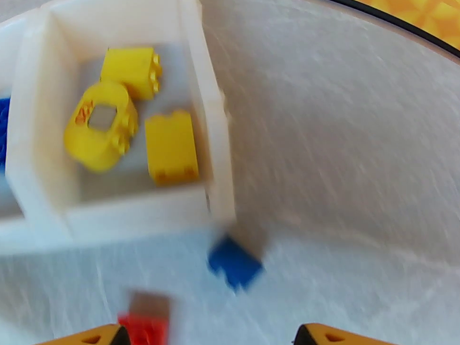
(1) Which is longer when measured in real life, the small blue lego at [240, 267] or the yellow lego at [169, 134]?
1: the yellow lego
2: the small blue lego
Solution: 1
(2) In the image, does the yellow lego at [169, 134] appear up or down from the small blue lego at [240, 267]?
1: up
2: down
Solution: 1
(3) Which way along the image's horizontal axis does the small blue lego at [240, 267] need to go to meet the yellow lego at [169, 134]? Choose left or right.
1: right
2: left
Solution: 2
